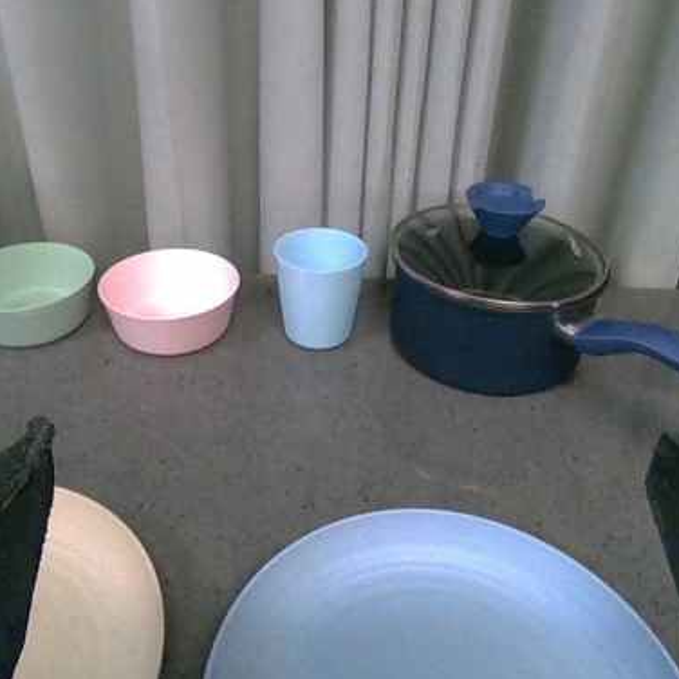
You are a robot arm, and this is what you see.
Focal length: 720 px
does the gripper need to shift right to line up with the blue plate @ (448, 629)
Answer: yes
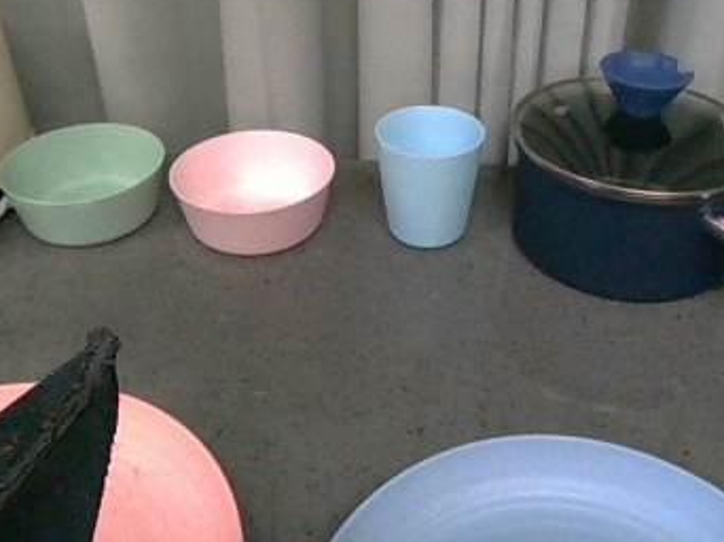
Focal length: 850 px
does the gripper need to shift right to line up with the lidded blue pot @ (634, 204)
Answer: yes
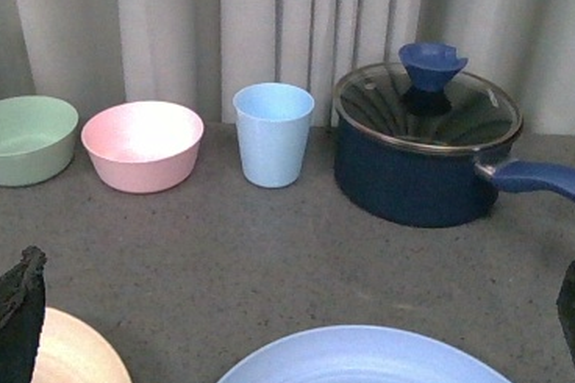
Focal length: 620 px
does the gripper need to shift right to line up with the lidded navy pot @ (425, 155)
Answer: yes
